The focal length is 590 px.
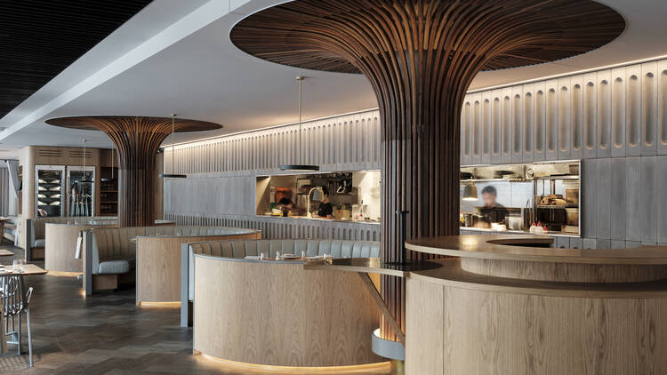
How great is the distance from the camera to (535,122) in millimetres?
8234

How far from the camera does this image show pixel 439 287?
399 cm

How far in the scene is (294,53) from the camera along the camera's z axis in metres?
6.43

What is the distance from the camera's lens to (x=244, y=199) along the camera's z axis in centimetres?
1488

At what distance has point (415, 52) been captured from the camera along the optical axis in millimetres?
5266

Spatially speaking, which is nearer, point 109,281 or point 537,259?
point 537,259

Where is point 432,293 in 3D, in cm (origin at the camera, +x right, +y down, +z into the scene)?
(69, 73, 405)

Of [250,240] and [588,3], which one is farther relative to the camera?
[250,240]

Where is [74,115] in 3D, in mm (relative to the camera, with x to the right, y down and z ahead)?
(-5088, -1405, 11492)

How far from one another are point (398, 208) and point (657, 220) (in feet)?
11.9

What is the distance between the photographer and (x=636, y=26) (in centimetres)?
545

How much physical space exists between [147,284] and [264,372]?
405 cm

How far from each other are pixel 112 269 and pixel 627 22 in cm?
861

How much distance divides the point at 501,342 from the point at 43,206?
17.3m

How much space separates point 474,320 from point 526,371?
427mm

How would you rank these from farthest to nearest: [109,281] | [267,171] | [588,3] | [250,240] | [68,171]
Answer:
[68,171] → [267,171] → [109,281] → [250,240] → [588,3]

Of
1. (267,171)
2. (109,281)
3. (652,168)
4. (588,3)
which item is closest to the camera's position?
(588,3)

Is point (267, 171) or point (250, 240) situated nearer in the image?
point (250, 240)

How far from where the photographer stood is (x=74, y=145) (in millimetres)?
18203

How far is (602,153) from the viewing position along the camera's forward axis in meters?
7.46

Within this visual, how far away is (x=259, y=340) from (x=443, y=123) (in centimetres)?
281

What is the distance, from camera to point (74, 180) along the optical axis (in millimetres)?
18484

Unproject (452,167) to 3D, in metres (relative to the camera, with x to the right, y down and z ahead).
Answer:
(1.11, -0.19, 5.46)
